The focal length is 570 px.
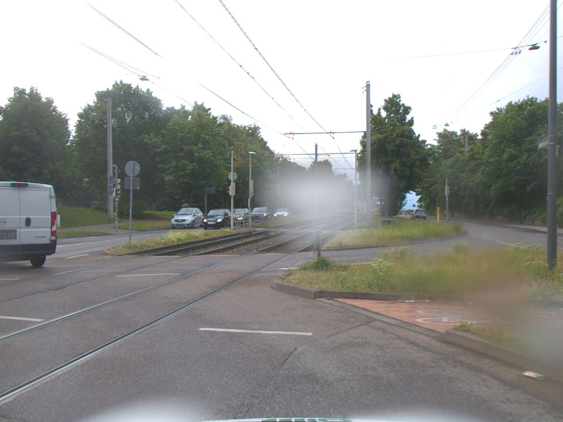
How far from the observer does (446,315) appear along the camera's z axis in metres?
7.96

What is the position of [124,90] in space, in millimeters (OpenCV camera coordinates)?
(-16068, -11740, 57857)

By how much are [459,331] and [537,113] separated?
51.0m

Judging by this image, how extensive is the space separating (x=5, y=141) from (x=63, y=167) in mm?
4473

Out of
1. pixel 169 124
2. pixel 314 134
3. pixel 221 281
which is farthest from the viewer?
pixel 169 124

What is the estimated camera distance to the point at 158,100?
5830cm

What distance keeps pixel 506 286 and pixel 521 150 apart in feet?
153

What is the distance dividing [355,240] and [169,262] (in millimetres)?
9563

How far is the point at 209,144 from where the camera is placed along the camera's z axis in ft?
179

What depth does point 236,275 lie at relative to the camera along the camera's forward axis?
1348cm

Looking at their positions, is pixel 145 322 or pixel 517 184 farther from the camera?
pixel 517 184

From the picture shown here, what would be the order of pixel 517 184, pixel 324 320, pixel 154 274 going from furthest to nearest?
pixel 517 184
pixel 154 274
pixel 324 320

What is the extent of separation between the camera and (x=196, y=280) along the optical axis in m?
12.7

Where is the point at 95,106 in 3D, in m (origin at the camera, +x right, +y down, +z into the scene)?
(-19.98, -10.71, 60.76)

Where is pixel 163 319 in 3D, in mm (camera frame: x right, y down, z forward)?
(-1715, 1498, 8219)

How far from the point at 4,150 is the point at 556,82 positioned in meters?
37.6

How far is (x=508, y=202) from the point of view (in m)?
64.4

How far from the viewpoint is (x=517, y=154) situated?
51.0 meters

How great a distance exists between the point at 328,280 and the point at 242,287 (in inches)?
71.3

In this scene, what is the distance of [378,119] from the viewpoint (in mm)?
52970

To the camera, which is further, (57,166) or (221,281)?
(57,166)

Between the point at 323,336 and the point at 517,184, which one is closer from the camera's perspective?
the point at 323,336

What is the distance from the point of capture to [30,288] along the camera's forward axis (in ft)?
37.9
